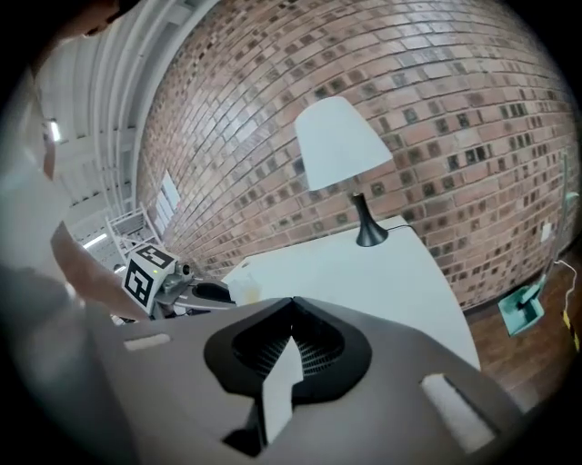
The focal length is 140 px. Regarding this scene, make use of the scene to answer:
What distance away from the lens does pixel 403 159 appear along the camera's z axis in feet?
1.050

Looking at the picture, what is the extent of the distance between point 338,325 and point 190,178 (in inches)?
40.44

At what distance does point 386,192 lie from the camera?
38.2 centimetres

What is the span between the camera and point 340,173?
0.780 ft

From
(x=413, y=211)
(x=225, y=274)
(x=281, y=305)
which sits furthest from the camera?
(x=225, y=274)

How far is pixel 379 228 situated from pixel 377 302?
213 mm

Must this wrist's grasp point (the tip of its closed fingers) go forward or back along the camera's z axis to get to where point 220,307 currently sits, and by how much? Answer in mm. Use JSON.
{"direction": "forward", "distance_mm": 78}

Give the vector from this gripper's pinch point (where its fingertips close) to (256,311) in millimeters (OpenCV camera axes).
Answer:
(-15, -1, -28)

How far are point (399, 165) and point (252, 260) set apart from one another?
0.744 m

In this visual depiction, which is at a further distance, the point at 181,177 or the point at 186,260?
the point at 186,260

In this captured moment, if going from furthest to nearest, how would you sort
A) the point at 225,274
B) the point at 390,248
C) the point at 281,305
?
the point at 225,274 > the point at 390,248 > the point at 281,305

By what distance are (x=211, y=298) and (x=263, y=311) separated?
0.172 m

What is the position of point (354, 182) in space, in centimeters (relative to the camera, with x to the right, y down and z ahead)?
(20.4, -16.0, 41.4)

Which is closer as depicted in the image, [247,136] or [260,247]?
[247,136]

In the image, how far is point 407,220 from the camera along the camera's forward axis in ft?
1.260

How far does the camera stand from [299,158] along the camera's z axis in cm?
44.9

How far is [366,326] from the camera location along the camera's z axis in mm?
60

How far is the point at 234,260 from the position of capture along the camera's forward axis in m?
0.892

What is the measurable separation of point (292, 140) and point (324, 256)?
0.409m

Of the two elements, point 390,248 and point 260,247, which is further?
point 260,247

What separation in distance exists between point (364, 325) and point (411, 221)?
49.2cm

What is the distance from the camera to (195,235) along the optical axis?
0.997m

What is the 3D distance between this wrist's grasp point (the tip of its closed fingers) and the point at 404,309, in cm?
18.8

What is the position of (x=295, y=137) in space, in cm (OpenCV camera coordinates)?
(1.1, -32.3, 42.2)

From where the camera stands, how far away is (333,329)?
6.2cm

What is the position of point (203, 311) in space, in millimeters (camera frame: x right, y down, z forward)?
(-141, 128, 177)

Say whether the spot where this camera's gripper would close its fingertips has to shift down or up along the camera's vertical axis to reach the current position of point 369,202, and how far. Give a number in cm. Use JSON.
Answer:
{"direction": "up", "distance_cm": 14.6}
